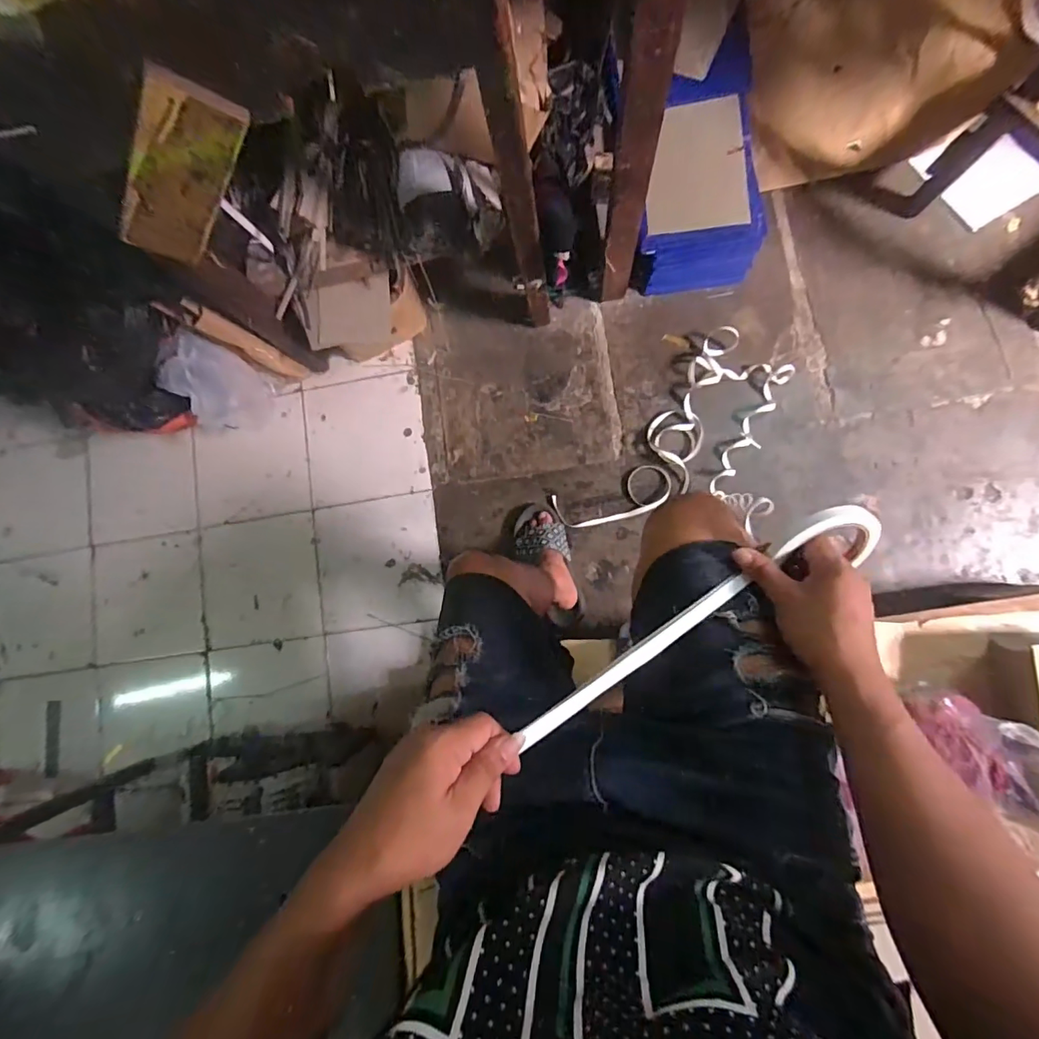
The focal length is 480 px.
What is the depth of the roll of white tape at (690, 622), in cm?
38.9
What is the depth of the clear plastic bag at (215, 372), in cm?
104.5
